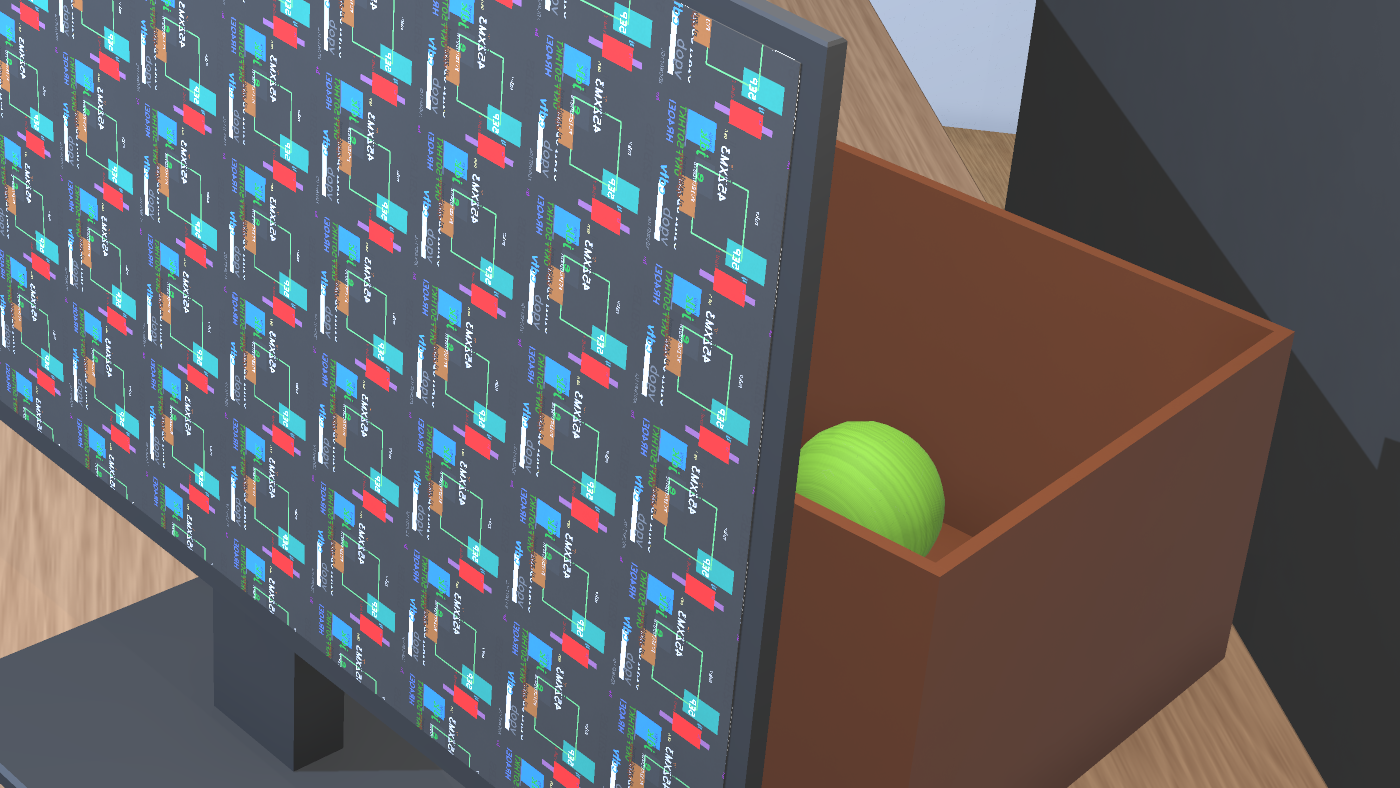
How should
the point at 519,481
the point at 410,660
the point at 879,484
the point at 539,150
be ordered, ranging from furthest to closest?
the point at 879,484 > the point at 410,660 > the point at 519,481 > the point at 539,150

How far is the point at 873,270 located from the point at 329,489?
372 millimetres

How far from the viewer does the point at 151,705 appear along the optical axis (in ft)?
3.85

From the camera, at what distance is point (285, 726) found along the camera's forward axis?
113.6 centimetres

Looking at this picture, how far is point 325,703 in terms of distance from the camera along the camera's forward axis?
3.737 feet

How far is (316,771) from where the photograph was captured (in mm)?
1144

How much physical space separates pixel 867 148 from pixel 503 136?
2.726 ft

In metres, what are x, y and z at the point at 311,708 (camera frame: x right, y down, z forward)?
(-0.155, 0.126, 1.134)

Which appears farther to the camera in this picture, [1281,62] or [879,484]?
[1281,62]

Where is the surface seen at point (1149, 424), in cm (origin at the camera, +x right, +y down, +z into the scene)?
(17.7, 1.2, 111.8)

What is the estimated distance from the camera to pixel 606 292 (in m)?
0.88

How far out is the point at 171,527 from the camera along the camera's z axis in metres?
1.13

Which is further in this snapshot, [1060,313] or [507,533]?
[1060,313]

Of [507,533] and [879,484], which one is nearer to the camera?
[507,533]

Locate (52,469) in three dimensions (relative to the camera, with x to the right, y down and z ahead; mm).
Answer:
(-305, 36, 1336)

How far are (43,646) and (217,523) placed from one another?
0.14m

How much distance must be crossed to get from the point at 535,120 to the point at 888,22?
3.01 meters

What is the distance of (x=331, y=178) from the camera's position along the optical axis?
97.2cm

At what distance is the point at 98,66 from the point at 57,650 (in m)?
0.27

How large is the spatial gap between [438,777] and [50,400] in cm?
22.6

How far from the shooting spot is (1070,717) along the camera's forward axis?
1163mm

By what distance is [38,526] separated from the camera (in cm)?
129.5

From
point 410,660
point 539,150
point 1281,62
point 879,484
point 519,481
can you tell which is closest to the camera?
point 539,150
